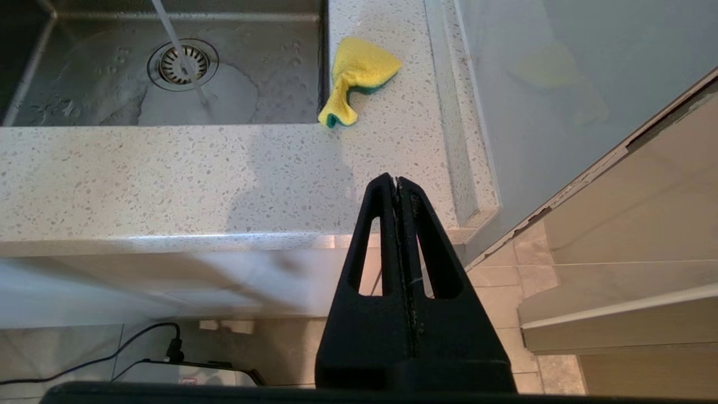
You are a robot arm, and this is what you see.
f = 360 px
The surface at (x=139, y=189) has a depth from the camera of 0.30 m.
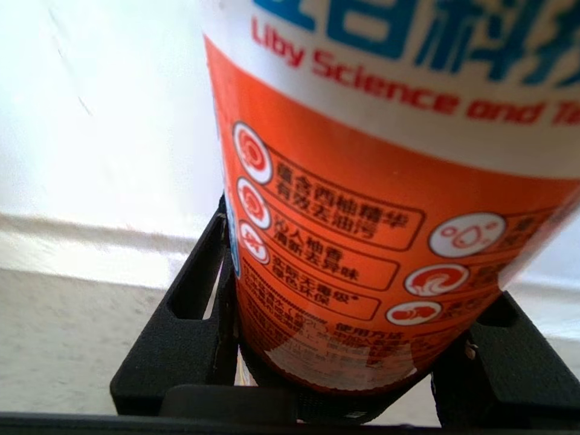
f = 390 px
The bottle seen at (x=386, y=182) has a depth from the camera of 0.05 m.
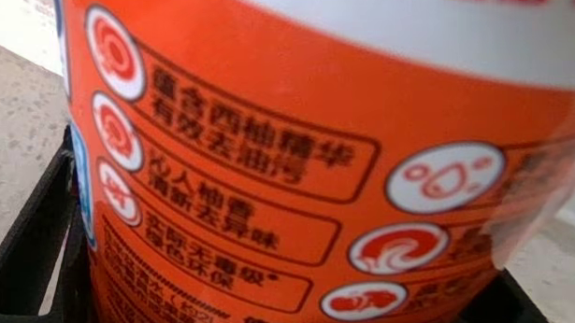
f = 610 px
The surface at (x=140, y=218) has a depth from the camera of 0.07 m.
